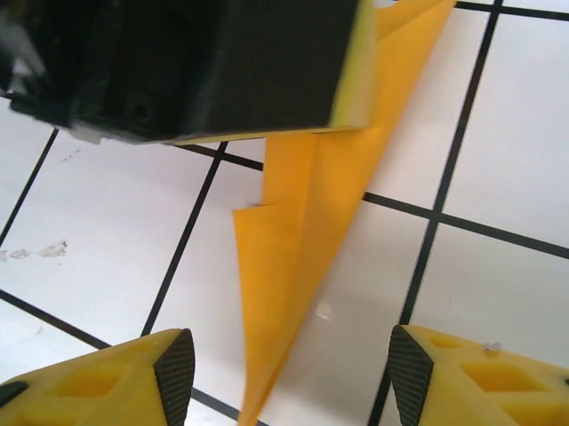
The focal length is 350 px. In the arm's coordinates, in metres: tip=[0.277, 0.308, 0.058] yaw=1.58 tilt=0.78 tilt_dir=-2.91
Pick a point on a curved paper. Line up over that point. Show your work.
Curved paper: pixel (300, 168)
Spot straight below the gripper: (317, 338)
Offset right in the image ≈ -0.003 m
Offset up in the image ≈ 0.071 m
Image right, in the arm's axes = (cos(yaw), sin(yaw)) = (cos(1.58), sin(1.58)) = (-0.009, 1.000)
Image up, in the arm's axes = (-sin(yaw), cos(yaw)) = (-1.000, -0.009)
Move = offset right × image right + offset up × image up = -0.003 × (-0.009, 1.000) + 0.071 × (-1.000, -0.009) = (-0.071, -0.004) m
Goal = tip + move = (0.277, 0.308) + (-0.071, -0.004) = (0.206, 0.304) m
Distance to move = √((-0.071)² + (-0.004)²) = 0.071 m
Already lined up (within 0.02 m)? 0.071 ≥ 0.02, so no
